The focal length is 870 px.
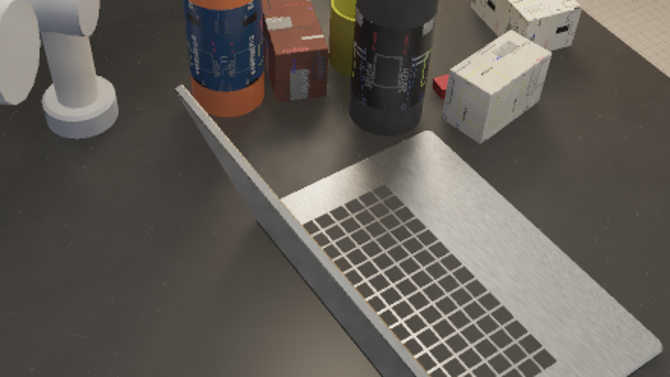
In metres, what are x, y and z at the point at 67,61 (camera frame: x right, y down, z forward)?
(-0.289, -0.137, 0.931)

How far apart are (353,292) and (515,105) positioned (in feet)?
1.643

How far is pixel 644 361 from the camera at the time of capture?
813 millimetres

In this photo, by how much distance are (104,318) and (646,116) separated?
675 millimetres

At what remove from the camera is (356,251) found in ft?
2.900

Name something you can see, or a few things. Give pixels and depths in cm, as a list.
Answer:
- box (526,3): 110.7 cm
- laptop (448,295): 85.3 cm
- bottle (397,6): 88.6 cm

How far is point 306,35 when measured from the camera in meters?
1.024

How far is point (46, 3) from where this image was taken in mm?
873

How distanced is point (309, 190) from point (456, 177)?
0.539 ft

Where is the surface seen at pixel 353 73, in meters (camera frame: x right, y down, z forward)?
(0.021, -0.131, 0.992)

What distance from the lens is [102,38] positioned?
3.689 feet

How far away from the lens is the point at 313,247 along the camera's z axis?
62.6 cm

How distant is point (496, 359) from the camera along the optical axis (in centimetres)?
80.5

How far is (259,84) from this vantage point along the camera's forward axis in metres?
1.026
